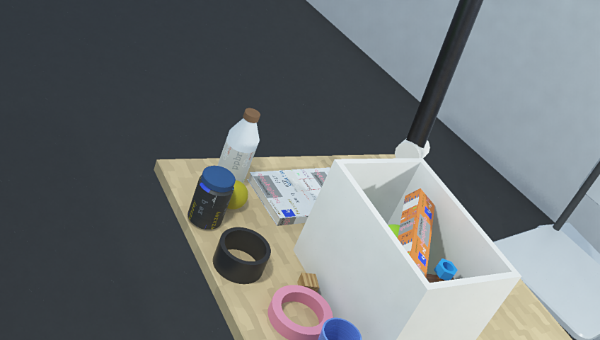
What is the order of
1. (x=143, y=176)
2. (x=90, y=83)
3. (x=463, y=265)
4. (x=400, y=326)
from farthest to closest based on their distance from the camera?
(x=90, y=83)
(x=143, y=176)
(x=463, y=265)
(x=400, y=326)

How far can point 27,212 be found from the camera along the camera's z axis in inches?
98.34

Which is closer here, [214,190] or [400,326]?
[400,326]

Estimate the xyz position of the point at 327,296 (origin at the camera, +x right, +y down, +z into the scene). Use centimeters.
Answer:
(4.8, 22.2, 126.7)

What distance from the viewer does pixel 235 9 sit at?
4.401 m

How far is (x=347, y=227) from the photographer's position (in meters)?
1.211

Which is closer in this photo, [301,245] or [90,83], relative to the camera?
[301,245]

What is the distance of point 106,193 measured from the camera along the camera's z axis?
2712mm

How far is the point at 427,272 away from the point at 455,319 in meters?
0.179

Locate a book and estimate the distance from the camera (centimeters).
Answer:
(289, 193), 146.4 centimeters

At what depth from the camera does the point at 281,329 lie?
1.178 metres

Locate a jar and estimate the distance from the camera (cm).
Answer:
[211, 197], 127.2 cm

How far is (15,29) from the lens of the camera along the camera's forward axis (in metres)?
3.390

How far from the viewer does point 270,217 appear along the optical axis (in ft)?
4.644

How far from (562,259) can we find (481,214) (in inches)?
37.51

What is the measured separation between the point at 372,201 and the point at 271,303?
28.5cm

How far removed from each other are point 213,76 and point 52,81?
826 mm

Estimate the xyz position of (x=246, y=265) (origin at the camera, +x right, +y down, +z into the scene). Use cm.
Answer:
(-9.0, 16.1, 121.7)

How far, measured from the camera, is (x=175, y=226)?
2697 mm
